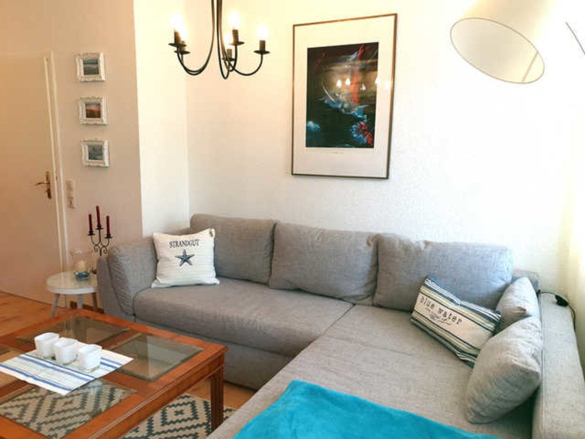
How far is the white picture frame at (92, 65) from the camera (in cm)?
313.5
